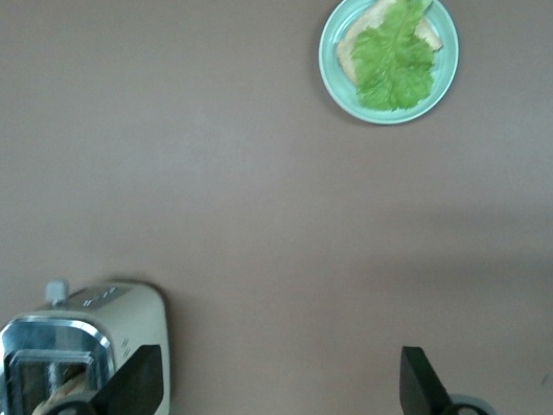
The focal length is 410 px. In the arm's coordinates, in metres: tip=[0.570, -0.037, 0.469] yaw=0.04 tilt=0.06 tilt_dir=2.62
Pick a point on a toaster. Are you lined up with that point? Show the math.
Toaster: at (73, 349)
Where the gripper would land: (315, 240)
Gap right in the image ~ -0.291 m
Gap up in the image ~ -0.110 m
Image right, in the arm's axes = (cos(yaw), sin(yaw)) = (cos(0.04), sin(0.04)) = (0.999, 0.040)
Image up, in the arm's axes = (-sin(yaw), cos(yaw)) = (-0.040, 0.999)
Move = gap right * image right + gap up * image up = -0.291 * (0.999, 0.040) + (-0.110) * (-0.040, 0.999) = (-0.286, -0.122) m
New position = tip + move = (0.570, -0.037) + (-0.286, -0.122) = (0.284, -0.159) m
Length of the move = sqrt((-0.286)**2 + (-0.122)**2) = 0.311 m
Lined up (within 0.02 m)? 0.311 >= 0.02, so no
